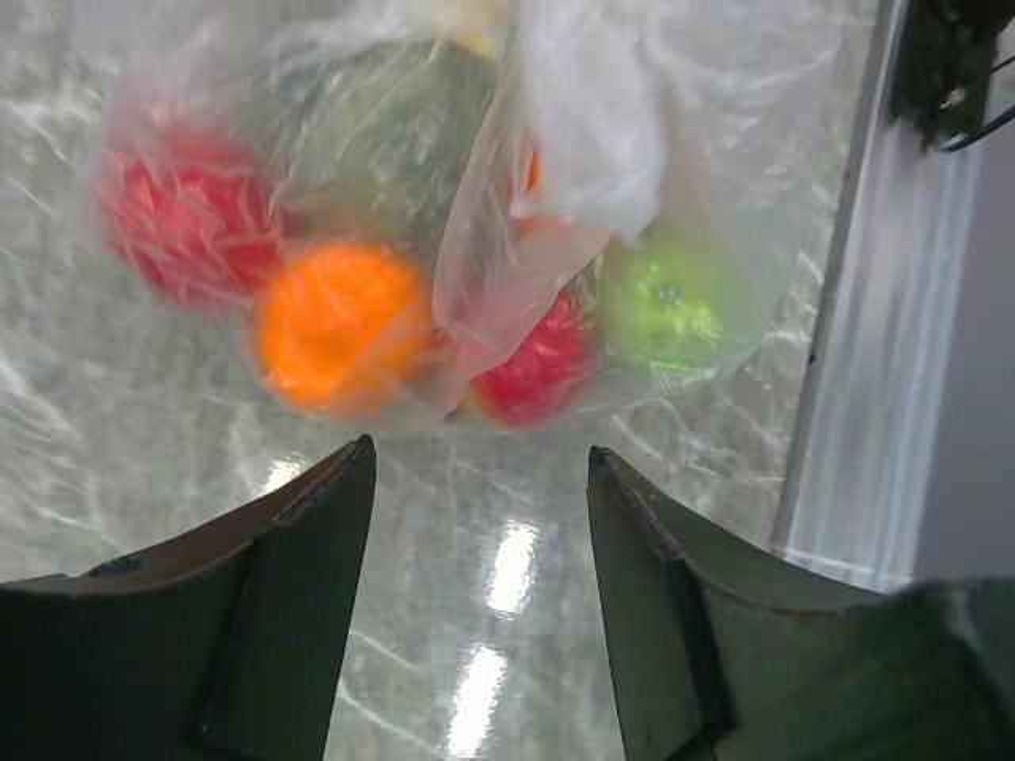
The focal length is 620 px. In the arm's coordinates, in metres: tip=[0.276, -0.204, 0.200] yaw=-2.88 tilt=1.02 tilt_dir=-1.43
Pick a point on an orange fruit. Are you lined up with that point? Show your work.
Orange fruit: at (343, 325)
Where the gripper would land if lowered vertically: (434, 460)
Gap right in the picture ≈ -0.043 m
Gap up in the picture ≈ 0.054 m
Picture right, in the arm's axes = (cos(yaw), sin(yaw)) = (cos(-2.88), sin(-2.88)) = (-0.966, -0.259)
Picture up, in the arm's axes = (-sin(yaw), cos(yaw)) = (0.259, -0.966)
Move = gap right × picture right + gap up × picture up = -0.043 × (-0.966, -0.259) + 0.054 × (0.259, -0.966) = (0.056, -0.041) m
New position = tip + move = (0.276, -0.204) + (0.056, -0.041) = (0.332, -0.245) m
Distance to move = √(0.056² + (-0.041)²) = 0.069 m
Lined up (within 0.02 m)? 0.069 ≥ 0.02, so no
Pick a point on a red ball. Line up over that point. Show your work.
Red ball: at (544, 376)
Where the gripper would land if lowered vertically: (434, 460)
Gap right in the picture ≈ 0.045 m
Gap up in the picture ≈ 0.038 m
Picture right, in the arm's axes = (cos(yaw), sin(yaw)) = (cos(-2.88), sin(-2.88)) = (-0.966, -0.259)
Picture up, in the arm's axes = (-sin(yaw), cos(yaw)) = (0.259, -0.966)
Move = gap right × picture right + gap up × picture up = 0.045 × (-0.966, -0.259) + 0.038 × (0.259, -0.966) = (-0.034, -0.048) m
New position = tip + move = (0.276, -0.204) + (-0.034, -0.048) = (0.242, -0.252) m
Distance to move = √((-0.034)² + (-0.048)²) = 0.059 m
Already lined up (within 0.02 m)? 0.059 ≥ 0.02, so no
